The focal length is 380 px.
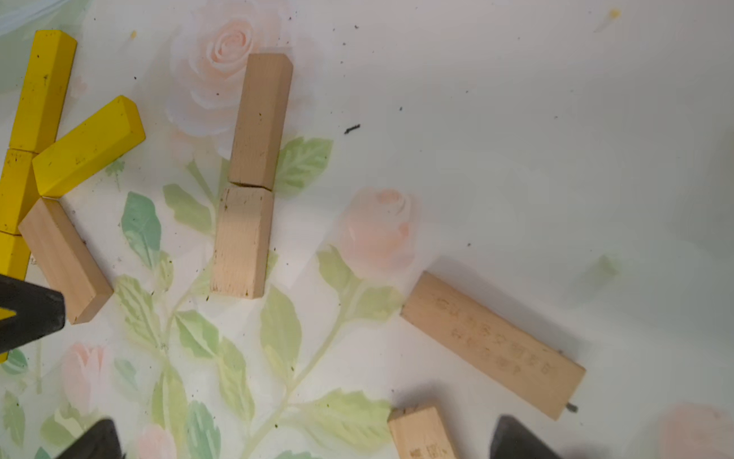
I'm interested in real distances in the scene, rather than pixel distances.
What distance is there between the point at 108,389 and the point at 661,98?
1.135 feet

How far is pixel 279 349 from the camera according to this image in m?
0.216

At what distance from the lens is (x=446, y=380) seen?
0.664ft

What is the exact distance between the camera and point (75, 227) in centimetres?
24.7

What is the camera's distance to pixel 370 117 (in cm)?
22.0

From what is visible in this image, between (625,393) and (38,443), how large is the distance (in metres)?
0.352

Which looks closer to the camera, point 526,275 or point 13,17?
point 526,275

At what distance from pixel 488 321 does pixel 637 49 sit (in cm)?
14.1

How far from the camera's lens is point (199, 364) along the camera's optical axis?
223mm

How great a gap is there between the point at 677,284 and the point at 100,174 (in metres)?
0.337

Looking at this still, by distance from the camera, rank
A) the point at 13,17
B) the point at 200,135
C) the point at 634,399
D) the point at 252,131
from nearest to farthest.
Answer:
1. the point at 634,399
2. the point at 252,131
3. the point at 200,135
4. the point at 13,17

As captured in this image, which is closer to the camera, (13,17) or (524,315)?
(524,315)

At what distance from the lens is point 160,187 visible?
0.783ft

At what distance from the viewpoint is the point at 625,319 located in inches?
7.62

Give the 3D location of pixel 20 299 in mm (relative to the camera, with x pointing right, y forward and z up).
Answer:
(-136, 129, -26)

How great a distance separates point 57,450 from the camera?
23.3 cm

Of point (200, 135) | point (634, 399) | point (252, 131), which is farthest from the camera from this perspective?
point (200, 135)

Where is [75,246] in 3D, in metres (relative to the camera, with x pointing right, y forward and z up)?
(-0.204, 0.236, -0.012)

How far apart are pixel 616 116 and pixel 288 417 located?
0.721ft

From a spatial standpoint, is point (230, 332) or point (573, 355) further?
point (230, 332)

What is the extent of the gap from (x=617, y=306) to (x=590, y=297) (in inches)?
0.42

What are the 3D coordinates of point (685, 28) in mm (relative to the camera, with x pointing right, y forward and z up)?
(145, 201, 88)

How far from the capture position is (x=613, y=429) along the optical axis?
19.1 centimetres
